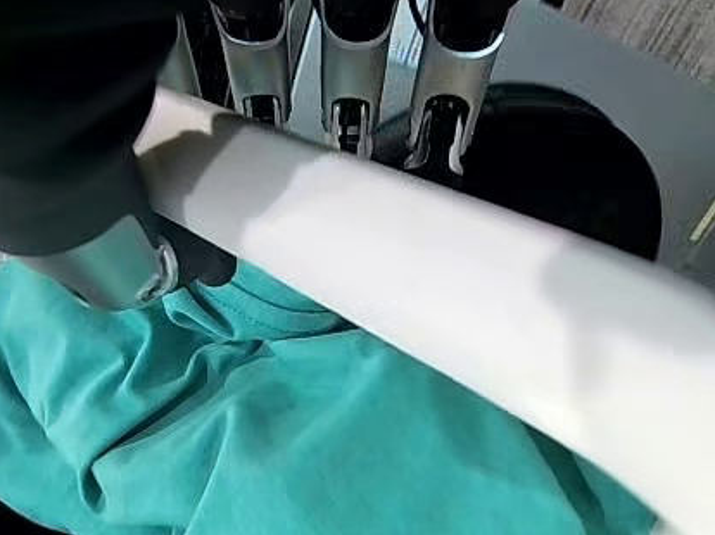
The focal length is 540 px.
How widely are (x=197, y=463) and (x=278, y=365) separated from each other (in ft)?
0.096

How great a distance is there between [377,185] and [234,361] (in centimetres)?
7.7

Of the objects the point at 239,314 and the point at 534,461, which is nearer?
the point at 534,461

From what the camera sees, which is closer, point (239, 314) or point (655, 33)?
point (239, 314)

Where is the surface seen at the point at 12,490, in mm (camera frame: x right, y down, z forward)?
(-100, 65, 149)

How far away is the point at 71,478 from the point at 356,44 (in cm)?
13.3

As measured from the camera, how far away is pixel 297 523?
4.03 inches

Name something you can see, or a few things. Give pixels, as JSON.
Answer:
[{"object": "dark door window", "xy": [567, 169]}]

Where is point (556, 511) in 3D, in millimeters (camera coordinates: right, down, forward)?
(34, 42, 94)

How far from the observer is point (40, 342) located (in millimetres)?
146

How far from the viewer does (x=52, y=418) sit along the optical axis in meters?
0.141

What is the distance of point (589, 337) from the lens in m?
0.062

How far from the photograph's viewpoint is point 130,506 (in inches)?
4.97

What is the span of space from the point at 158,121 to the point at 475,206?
0.192ft

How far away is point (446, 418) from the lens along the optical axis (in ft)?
0.345

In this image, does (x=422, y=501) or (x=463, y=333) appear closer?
(x=463, y=333)

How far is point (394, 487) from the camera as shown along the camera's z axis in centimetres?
10.3

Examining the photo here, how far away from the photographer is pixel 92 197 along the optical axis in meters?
0.073
